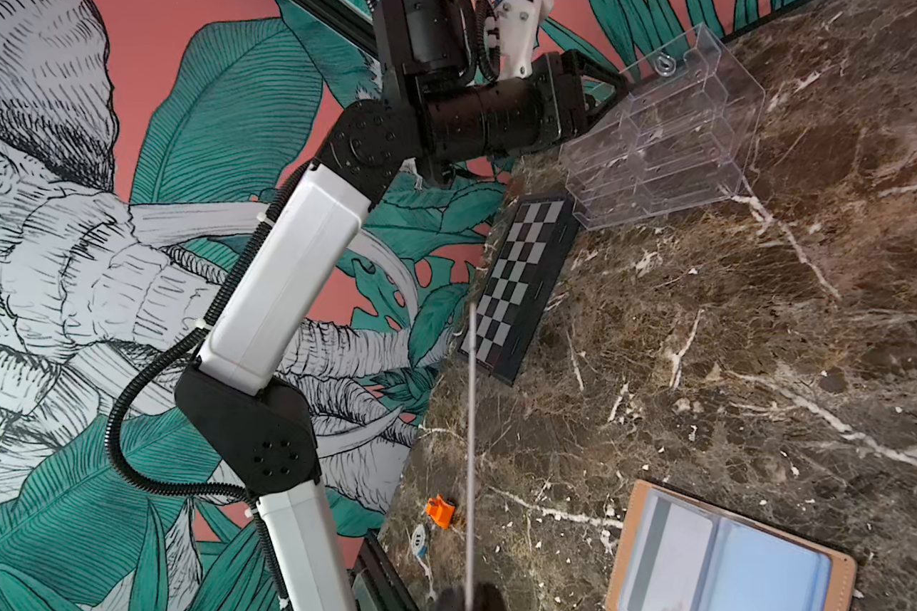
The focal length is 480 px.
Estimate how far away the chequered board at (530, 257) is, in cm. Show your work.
Actual span ≈ 23.7 cm
Opposite edges: (486, 367), (557, 192)
Span in pixels = sqrt((557 - 486)^2 + (367 - 192)^2) = 189 px
Distance from the camera = focal length * actual span / span in pixels = 480 * 23.7 / 189 = 60.2 cm
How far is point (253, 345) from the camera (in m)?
0.380
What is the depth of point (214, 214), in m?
0.722
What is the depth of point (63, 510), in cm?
66.9
